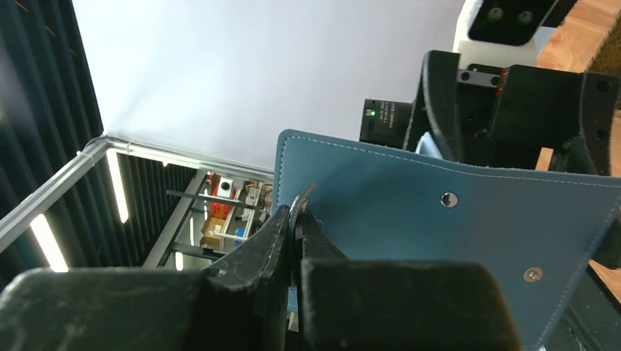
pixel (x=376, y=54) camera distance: 0.667m.
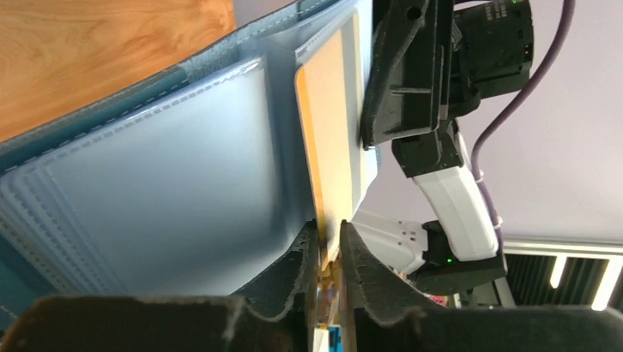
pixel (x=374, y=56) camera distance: 0.178m.
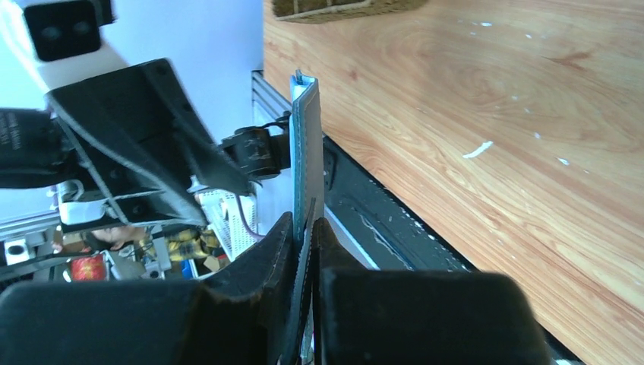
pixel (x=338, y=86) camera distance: 0.483m.
